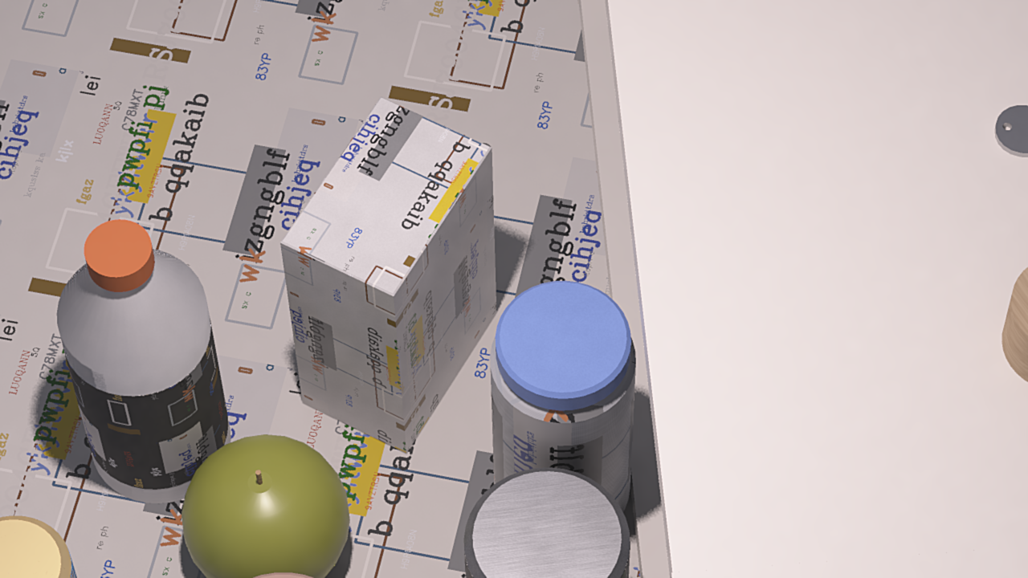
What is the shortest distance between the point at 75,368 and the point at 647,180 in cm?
27.6

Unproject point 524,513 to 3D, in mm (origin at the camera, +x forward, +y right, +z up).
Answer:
(1408, 5, -100)

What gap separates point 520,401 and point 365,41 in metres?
0.330

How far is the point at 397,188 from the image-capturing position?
4.743 feet

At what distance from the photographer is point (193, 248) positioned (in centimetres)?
160.9

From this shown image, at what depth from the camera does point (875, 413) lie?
4.403 ft

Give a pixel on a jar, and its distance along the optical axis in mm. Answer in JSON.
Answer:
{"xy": [564, 386], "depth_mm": 1394}

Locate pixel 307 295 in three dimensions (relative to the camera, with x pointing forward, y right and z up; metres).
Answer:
(1.461, -0.095, -0.003)

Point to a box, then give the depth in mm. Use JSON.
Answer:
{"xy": [392, 273], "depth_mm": 1423}

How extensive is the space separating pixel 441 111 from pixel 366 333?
0.729 feet

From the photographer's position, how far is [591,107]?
64.50 inches

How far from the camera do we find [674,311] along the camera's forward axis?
136.9 cm

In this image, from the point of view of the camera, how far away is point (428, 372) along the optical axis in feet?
4.991

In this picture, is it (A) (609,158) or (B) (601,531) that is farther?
(A) (609,158)

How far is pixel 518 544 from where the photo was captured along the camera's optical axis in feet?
4.594

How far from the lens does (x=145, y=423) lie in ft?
4.807

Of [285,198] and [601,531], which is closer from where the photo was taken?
[601,531]

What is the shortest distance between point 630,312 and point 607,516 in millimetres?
185

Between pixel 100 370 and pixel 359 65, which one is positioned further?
pixel 359 65
